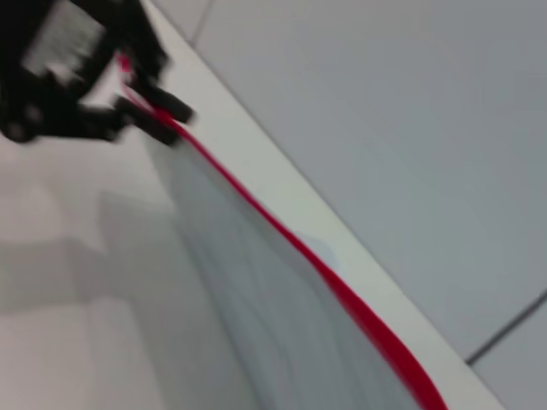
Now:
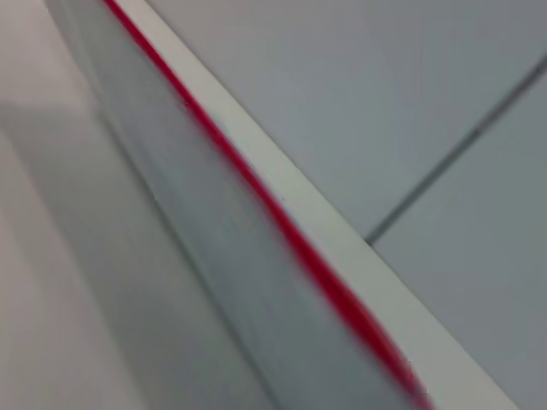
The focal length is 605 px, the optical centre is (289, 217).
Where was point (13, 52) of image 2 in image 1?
[149, 178]
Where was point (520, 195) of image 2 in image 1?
out of view
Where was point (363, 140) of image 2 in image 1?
[466, 264]
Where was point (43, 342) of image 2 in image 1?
out of view
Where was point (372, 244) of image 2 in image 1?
[471, 365]
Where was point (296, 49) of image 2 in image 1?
[400, 175]
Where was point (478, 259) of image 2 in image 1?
out of view
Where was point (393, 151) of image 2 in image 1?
[497, 277]
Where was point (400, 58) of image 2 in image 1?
[506, 191]
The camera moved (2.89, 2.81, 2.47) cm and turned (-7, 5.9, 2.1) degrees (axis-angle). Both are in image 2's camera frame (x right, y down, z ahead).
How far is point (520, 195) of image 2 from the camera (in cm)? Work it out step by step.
Same point in image 1: out of view, so can't triangulate
Depth by eye ≈ 35.9 cm
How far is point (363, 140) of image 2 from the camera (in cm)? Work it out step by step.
Same point in image 1: (466, 264)
Lens distortion: small
With the camera's turn undone = (466, 264) rotated by (7, -5.9, -2.1) degrees = (400, 184)
Parallax in y = 184 − 140 = 44 px
Pixels from centre = 184 − 217 = -33 px
Depth = (focal length × move down − pixels from centre × move ahead) ÷ parallax = (605 × 2.81 − (-33) × 2.47) ÷ 44 = (1700.05 − (-81.51)) ÷ 44 = 1781.56 ÷ 44 = 40.5 cm
